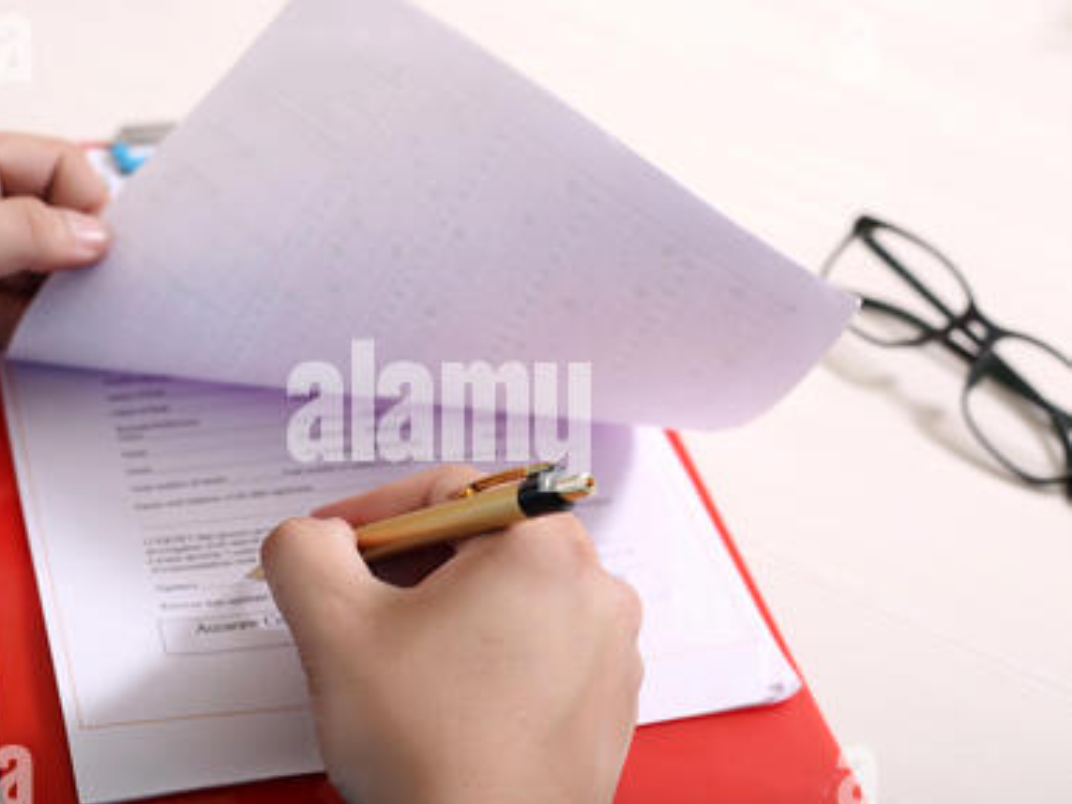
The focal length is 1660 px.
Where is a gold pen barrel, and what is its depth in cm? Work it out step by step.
Location: (440, 524)
Edges: (358, 543), (519, 504)
Size in pixels = sqrt((519 - 358)**2 + (543 - 504)**2) = 166 px
Real size ~ 4.3 cm
Distance from the camera = focal length * real size / size in pixels = 1660 * 4.3 / 166 = 43.0 cm
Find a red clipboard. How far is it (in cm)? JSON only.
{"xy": [651, 785], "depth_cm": 45.7}
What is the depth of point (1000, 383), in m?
0.57
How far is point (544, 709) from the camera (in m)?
0.41
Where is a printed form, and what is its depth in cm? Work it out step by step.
Location: (226, 639)
Edges: (35, 560), (755, 611)
Size in pixels = sqrt((755 - 35)**2 + (611 - 560)**2) = 722 px
Real size ~ 21.0 cm
Distance from the camera = focal length * real size / size in pixels = 1660 * 21.0 / 722 = 48.3 cm
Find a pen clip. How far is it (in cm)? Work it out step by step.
Location: (502, 479)
Edges: (451, 496), (552, 462)
Size in pixels = sqrt((552 - 451)**2 + (496 - 462)**2) = 107 px
Real size ~ 2.8 cm
Distance from the camera = focal length * real size / size in pixels = 1660 * 2.8 / 107 = 43.4 cm
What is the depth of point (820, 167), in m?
0.64
